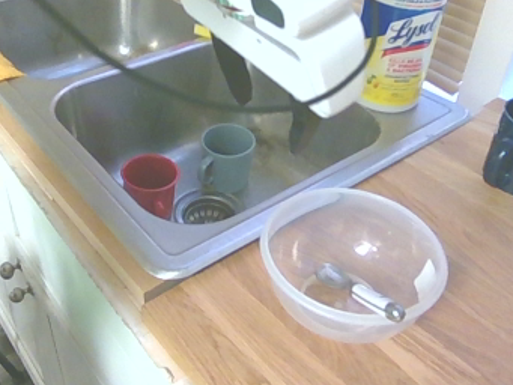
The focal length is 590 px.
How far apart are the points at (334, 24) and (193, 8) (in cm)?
16.9
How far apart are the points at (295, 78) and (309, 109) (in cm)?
5.0
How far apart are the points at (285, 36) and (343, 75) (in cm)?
4.9
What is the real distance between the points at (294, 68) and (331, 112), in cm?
4.1
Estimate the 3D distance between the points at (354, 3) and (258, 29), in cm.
8.4
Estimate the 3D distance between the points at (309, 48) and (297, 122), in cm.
11.4
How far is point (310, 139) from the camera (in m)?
0.521
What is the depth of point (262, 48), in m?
0.454
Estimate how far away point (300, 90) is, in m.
0.438
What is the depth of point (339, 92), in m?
0.411
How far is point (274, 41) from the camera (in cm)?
43.6
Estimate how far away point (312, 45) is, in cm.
38.4
